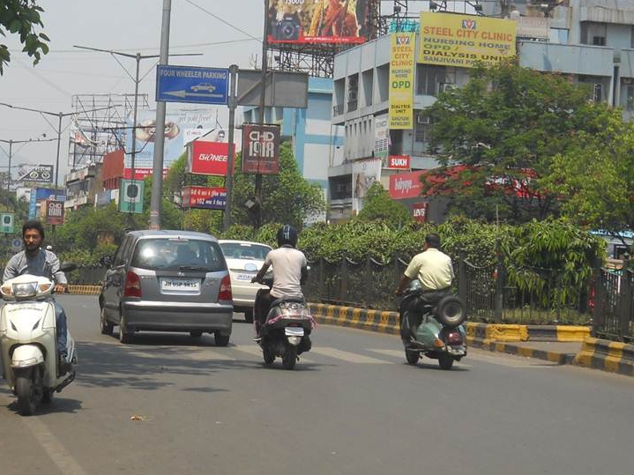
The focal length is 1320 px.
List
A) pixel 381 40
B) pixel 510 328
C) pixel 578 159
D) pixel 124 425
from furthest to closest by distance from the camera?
pixel 381 40, pixel 578 159, pixel 510 328, pixel 124 425

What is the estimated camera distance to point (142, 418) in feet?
36.5

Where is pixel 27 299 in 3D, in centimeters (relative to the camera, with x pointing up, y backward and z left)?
(-53, -1128, 248)

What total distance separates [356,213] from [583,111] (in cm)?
2147

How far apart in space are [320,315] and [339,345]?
39.1ft

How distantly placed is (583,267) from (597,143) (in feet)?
111

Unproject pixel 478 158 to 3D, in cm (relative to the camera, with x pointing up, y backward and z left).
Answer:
(363, -6019, -736)

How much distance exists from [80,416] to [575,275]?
573 inches

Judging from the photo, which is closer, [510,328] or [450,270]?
[450,270]

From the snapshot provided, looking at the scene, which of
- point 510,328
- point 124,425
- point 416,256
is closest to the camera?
point 124,425

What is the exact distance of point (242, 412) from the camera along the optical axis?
1175 centimetres

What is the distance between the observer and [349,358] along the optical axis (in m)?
18.7

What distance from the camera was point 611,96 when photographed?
7639 cm

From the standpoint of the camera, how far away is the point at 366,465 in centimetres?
903

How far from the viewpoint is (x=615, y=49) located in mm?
76198

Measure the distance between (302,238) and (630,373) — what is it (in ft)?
70.8

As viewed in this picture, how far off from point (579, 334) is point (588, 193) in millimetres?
28823

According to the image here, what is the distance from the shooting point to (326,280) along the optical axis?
115 feet

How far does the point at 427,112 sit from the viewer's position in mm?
64158

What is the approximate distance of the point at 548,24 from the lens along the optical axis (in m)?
79.3

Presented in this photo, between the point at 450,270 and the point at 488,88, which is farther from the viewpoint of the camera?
the point at 488,88

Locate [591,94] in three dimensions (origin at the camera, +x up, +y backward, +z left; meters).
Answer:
(6.96, -64.16, -13.35)

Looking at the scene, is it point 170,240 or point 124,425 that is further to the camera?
point 170,240
